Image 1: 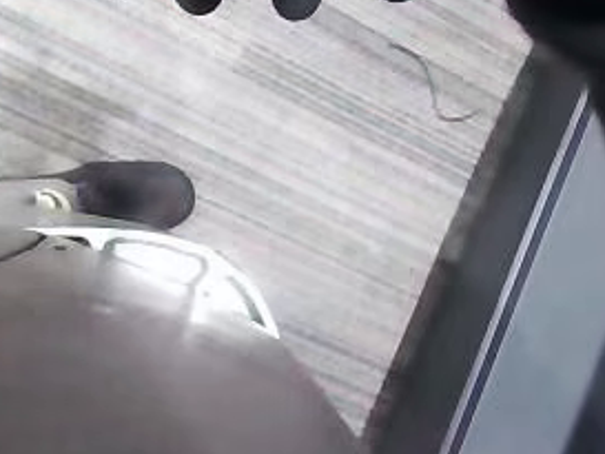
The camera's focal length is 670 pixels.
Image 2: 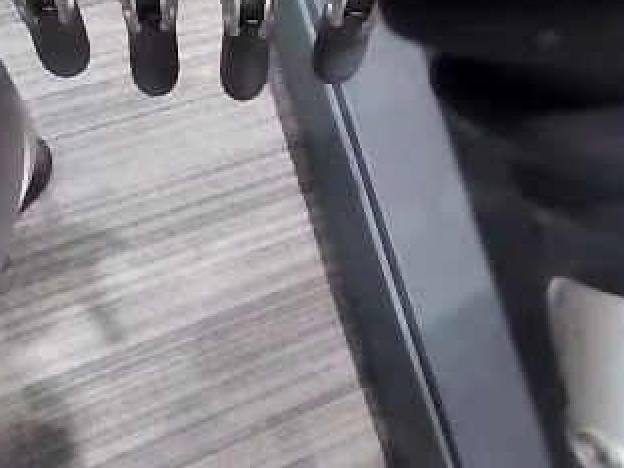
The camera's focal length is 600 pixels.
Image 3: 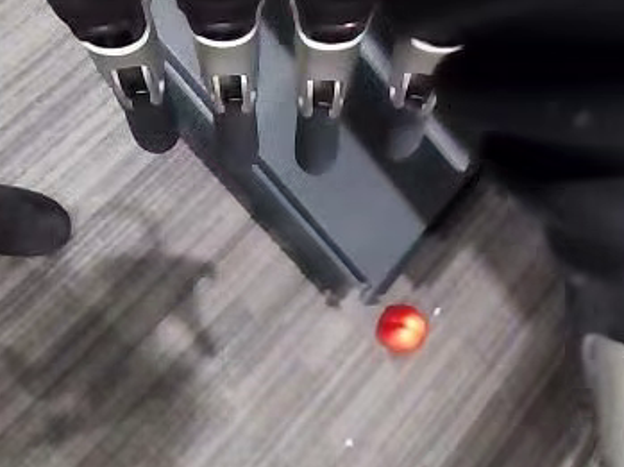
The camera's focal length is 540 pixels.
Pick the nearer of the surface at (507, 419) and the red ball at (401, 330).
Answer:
The red ball at (401, 330).
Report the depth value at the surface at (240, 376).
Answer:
Approximately 59.3 centimeters.
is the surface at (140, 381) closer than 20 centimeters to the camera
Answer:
No.
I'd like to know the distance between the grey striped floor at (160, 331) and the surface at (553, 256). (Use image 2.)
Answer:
Approximately 52.8 centimeters.
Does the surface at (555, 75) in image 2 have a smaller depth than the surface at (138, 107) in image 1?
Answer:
Yes.
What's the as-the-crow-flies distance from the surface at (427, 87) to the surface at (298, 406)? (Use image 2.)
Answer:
Approximately 33.1 centimeters.
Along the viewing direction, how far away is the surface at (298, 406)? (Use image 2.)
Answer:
Approximately 62.2 centimeters.
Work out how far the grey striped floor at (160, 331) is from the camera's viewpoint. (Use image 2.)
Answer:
Approximately 57.4 centimeters.
